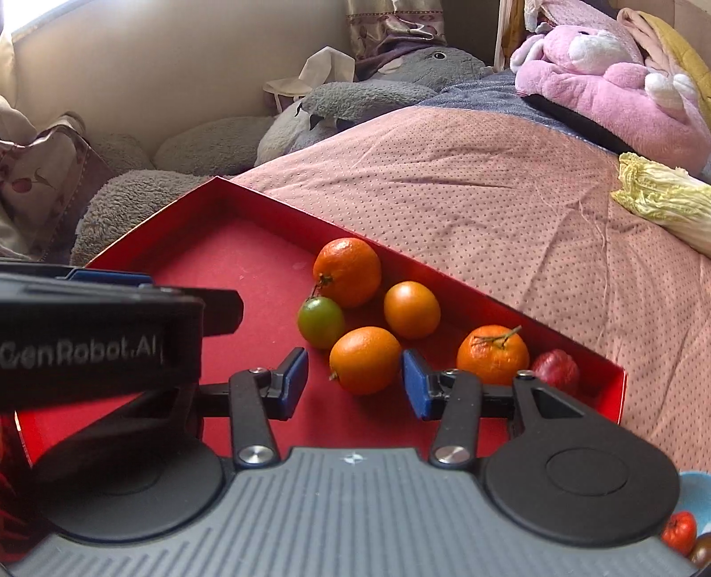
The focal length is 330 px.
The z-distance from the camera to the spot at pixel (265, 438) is 6 cm.
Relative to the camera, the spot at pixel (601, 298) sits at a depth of 19 cm.
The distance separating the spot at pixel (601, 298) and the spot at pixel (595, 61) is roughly 42 cm.
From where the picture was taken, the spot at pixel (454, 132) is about 35 cm away.
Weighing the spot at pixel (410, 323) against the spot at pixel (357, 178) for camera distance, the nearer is the spot at pixel (410, 323).
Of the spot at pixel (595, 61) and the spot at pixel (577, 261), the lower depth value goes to the spot at pixel (577, 261).
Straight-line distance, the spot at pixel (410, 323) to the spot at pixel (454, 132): 28 cm.
